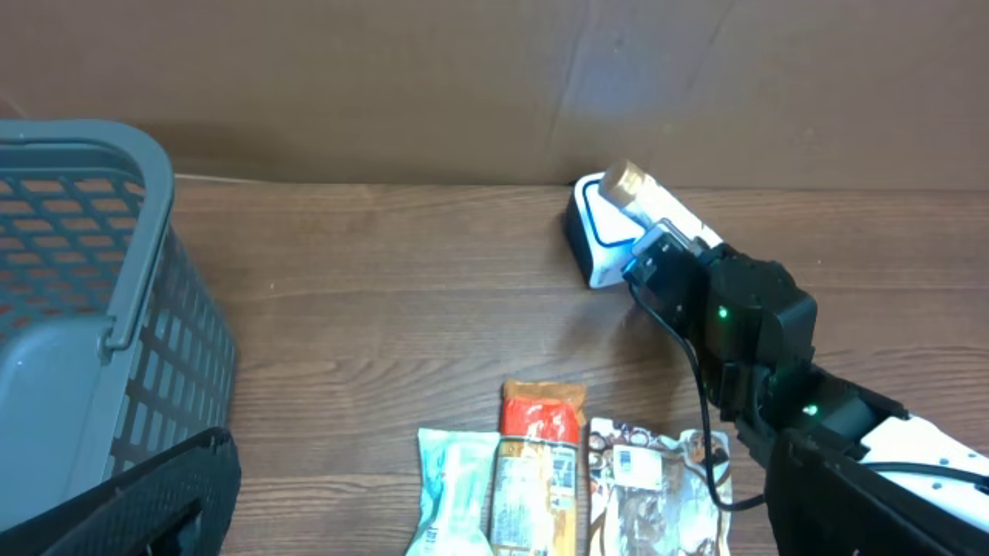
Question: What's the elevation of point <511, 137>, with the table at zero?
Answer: Approximately 8.5 cm.

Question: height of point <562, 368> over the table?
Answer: Approximately 0.0 cm.

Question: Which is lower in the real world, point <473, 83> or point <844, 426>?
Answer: Point <473, 83>.

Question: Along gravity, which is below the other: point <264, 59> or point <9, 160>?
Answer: Point <264, 59>.

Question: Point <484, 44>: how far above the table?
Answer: Approximately 21.8 cm.

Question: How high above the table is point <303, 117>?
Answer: Approximately 10.3 cm.

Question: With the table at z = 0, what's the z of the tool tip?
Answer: Approximately 46.2 cm.

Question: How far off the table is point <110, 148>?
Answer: Approximately 28.2 cm.

